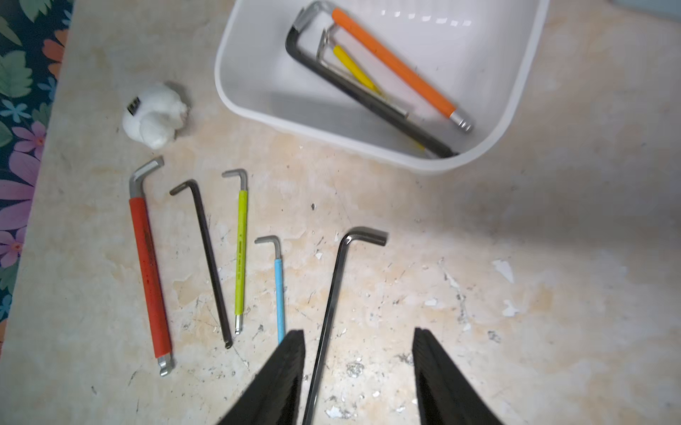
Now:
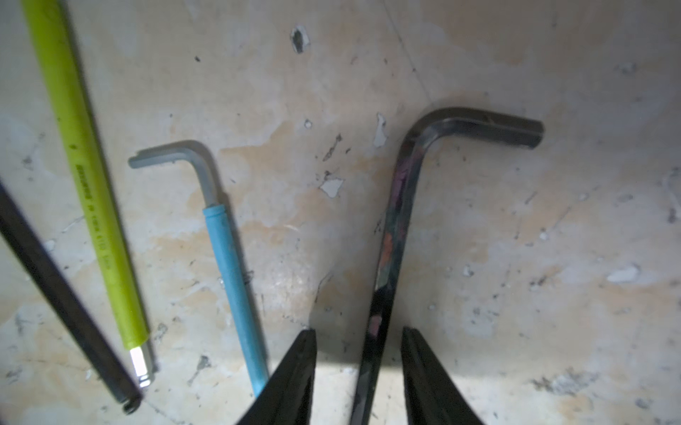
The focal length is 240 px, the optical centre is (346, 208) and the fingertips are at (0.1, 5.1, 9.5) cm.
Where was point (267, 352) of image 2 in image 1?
[286, 325]
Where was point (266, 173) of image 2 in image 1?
[297, 248]
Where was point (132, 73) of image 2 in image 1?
[262, 213]
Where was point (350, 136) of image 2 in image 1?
[326, 237]
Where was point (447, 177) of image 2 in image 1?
[359, 254]
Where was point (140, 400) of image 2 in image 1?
[231, 345]
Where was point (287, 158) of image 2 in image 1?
[305, 244]
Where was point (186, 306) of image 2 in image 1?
[259, 300]
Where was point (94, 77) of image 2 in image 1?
[250, 213]
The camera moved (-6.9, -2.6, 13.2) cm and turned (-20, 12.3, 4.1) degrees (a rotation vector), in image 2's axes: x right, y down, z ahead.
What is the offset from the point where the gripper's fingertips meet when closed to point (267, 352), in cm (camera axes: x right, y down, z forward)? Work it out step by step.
Same point in image 1: (286, 325)
Lens distortion: small
With the camera's turn undone = (286, 325) rotated by (20, -12.3, -4.1) degrees = (242, 243)
Shift in y = 243 - 352 = -109 px
Pixels from centre = 243 - 208 = 35 px
Depth = (focal length * move down - pixels from centre * move ahead) / shift = (240 * (-2.6) - 35 * 13.2) / (-109) = (-624 - 462) / (-109) = -1086 / (-109) = 10.0 cm
Right of the camera: about -3.3 cm
Down from the camera: about 5.6 cm
From the fingertips = (right, down, depth) - fingertips = (-3.3, 5.6, 10.0) - (0.1, 5.1, 9.5) = (-3.4, 0.5, 0.5) cm
Would the fingertips close on that exact spot? maybe
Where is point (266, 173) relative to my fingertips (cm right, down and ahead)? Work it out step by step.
Same point in image 1: (297, 248)
Lens distortion: small, but non-square pixels can throw off triangulation
Depth: about 8.2 cm
Right of the camera = (x - centre x) * depth / focal length = (266 - 346) * 8.2 / 240 = -2.7 cm
Down from the camera = (y - centre y) * depth / focal length = (173 - 208) * 8.2 / 240 = -1.2 cm
From the fingertips = (right, down, depth) - fingertips = (-2.7, -1.2, 8.2) - (0.1, 5.1, 9.5) = (-2.8, -6.3, -1.3) cm
Would the fingertips close on that exact spot? no
